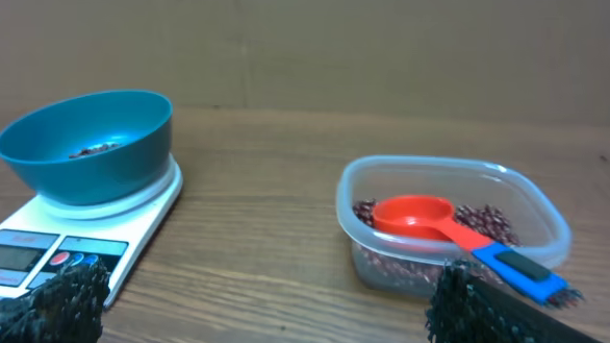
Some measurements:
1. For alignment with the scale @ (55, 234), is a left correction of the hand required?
Yes.
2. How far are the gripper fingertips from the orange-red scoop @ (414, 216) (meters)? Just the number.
0.244
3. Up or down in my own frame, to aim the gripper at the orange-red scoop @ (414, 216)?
down
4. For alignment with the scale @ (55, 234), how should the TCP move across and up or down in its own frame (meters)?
left: 0.212, then down: 0.130
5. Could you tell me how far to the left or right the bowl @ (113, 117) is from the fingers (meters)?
left: 0.205
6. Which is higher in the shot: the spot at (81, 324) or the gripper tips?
The gripper tips.
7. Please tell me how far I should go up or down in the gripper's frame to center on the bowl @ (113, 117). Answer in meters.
down: 0.059
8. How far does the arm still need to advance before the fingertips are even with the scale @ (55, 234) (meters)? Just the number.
0.191
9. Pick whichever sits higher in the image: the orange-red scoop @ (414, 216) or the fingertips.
The orange-red scoop @ (414, 216).
